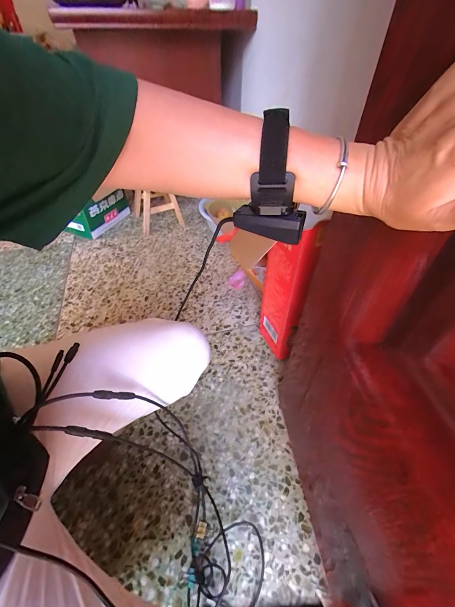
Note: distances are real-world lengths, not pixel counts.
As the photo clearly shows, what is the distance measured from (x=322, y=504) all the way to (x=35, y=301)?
1073 mm

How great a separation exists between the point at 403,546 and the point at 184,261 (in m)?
1.065

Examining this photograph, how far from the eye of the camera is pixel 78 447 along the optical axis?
1.329ft

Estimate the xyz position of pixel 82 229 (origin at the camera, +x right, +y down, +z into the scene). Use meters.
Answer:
(-0.654, -0.334, 1.261)

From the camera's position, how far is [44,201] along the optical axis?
24.3cm

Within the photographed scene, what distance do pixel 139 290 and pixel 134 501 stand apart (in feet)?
2.225

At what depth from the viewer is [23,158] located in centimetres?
22.2

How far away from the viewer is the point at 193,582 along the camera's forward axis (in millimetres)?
505

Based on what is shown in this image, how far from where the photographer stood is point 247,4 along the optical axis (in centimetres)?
106.5

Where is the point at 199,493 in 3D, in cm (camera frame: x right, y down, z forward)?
(-6.0, 41.2, 60.5)

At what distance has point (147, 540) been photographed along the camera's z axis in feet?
1.803

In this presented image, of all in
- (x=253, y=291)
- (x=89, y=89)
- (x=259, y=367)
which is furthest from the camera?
(x=253, y=291)

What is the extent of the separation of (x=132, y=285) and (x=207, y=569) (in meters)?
0.870

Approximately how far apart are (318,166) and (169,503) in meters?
0.682

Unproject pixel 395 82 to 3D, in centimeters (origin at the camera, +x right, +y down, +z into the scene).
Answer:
(11.3, -14.8, 18.7)

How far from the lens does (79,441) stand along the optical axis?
0.408 meters

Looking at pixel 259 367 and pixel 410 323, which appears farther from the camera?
pixel 259 367

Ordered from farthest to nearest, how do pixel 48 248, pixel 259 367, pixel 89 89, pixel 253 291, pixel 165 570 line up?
1. pixel 48 248
2. pixel 253 291
3. pixel 259 367
4. pixel 165 570
5. pixel 89 89

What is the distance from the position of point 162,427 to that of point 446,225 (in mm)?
702

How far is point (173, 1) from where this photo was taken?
3.847 ft

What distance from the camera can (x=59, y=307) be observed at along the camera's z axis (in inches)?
39.03

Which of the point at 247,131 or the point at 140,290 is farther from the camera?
the point at 140,290
